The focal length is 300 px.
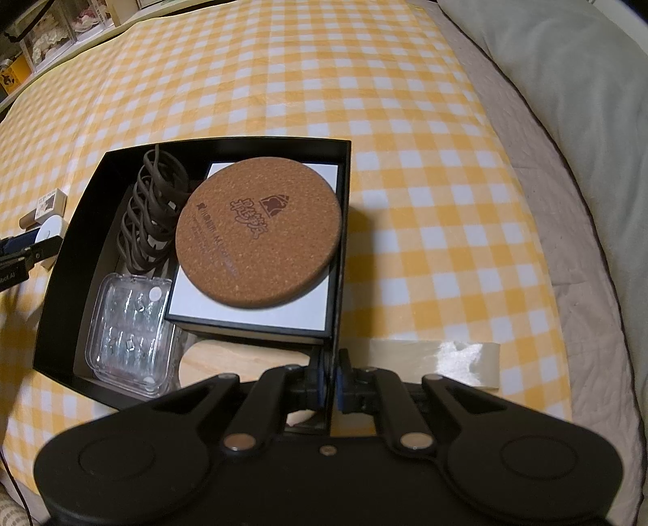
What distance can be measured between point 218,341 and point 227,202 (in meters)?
0.081

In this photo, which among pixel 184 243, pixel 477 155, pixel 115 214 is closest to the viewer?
pixel 184 243

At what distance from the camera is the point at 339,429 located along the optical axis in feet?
0.537

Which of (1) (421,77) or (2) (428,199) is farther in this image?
(1) (421,77)

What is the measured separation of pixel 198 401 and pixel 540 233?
11.28 inches

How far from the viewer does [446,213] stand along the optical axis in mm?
224

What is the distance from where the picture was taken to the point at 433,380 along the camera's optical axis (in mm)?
87

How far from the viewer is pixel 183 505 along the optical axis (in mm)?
35

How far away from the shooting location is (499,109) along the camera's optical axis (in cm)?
27.9

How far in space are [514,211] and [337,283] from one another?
0.190 metres

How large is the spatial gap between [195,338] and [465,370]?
18.3cm

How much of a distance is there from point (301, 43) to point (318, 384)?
15.40 inches

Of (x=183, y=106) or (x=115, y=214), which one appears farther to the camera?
(x=183, y=106)

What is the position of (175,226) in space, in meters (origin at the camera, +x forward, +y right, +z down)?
(0.175, -0.101, -0.034)

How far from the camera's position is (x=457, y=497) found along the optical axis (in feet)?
0.126

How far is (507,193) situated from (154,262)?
11.70 inches

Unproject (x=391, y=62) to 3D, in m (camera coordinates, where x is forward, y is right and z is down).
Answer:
(0.288, 0.072, -0.261)

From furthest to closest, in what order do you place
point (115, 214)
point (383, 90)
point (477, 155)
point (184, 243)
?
point (383, 90)
point (477, 155)
point (115, 214)
point (184, 243)

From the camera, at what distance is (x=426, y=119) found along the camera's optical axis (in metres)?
0.257

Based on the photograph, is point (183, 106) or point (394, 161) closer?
point (394, 161)

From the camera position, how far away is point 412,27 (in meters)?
0.319

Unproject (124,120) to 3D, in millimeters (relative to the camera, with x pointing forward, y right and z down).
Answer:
(266, -252, -194)

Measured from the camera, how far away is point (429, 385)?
0.083 metres
